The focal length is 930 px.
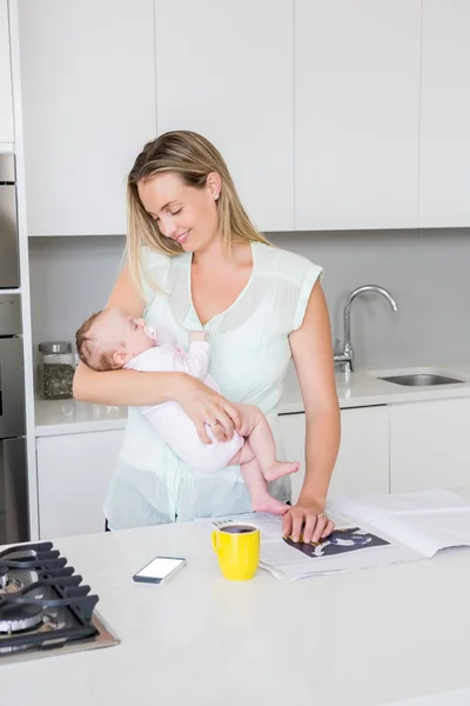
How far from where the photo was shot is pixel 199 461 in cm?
194

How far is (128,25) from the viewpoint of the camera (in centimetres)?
308

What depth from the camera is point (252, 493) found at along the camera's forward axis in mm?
1936

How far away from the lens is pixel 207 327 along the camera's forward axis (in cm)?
204

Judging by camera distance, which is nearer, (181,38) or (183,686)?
(183,686)

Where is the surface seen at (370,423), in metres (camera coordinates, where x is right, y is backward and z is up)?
(0.48, -3.32, -0.25)

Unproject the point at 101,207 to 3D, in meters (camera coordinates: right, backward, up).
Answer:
(-0.45, -3.13, 0.49)

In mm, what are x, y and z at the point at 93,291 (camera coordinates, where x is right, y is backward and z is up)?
(-540, -3559, 235)

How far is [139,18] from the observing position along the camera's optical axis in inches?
121

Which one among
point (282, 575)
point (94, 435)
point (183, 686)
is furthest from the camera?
point (94, 435)

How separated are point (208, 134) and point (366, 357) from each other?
1.28 m

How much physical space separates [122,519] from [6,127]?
1356 mm

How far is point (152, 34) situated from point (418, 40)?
103 cm

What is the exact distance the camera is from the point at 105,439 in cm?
299

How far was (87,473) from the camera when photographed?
298cm

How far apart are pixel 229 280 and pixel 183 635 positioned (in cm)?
95

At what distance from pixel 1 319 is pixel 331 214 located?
129 centimetres

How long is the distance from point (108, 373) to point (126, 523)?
1.14 ft

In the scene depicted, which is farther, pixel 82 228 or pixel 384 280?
pixel 384 280

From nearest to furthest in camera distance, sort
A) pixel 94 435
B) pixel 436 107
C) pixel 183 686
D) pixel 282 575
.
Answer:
pixel 183 686 → pixel 282 575 → pixel 94 435 → pixel 436 107

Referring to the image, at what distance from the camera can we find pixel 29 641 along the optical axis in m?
1.27

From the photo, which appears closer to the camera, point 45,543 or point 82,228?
point 45,543

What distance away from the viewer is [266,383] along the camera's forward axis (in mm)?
2039
